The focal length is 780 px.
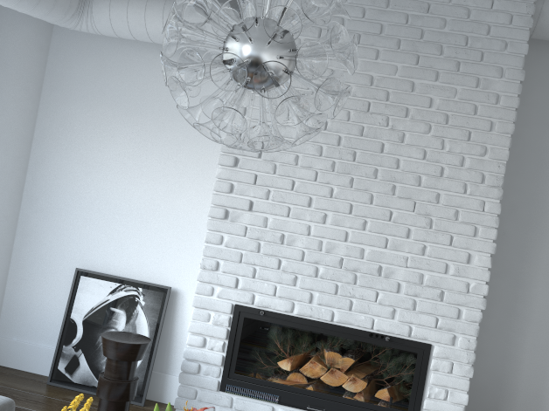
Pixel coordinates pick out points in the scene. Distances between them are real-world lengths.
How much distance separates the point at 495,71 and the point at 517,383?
77.0 inches

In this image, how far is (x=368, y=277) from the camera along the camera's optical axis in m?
4.41

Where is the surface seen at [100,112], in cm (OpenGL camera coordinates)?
(-119, 65, -542)

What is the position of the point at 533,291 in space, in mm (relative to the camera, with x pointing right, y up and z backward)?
(1615, -535, -4764)

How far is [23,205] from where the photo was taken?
5.55 meters

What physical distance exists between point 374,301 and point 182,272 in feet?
4.85

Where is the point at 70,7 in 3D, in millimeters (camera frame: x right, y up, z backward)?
(-1261, 1231, -4846)

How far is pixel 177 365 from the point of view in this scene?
5290 mm

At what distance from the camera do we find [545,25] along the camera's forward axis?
4.33 meters

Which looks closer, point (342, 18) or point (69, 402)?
point (342, 18)

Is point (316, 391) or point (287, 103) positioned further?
point (316, 391)

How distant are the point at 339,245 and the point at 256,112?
0.92 meters

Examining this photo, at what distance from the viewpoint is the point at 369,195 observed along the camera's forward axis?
14.5 feet

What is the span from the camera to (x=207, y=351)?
182 inches

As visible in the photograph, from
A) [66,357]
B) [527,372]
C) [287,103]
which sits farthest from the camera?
[66,357]

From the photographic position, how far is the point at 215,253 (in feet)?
15.1

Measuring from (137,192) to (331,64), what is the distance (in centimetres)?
171

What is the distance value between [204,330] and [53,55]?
229cm

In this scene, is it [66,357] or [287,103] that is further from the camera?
[66,357]

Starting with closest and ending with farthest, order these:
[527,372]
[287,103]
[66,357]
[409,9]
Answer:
[287,103] → [409,9] → [527,372] → [66,357]

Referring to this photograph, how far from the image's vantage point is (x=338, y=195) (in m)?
4.45

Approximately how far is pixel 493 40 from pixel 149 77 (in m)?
2.36

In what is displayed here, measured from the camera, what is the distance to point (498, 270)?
4.81m
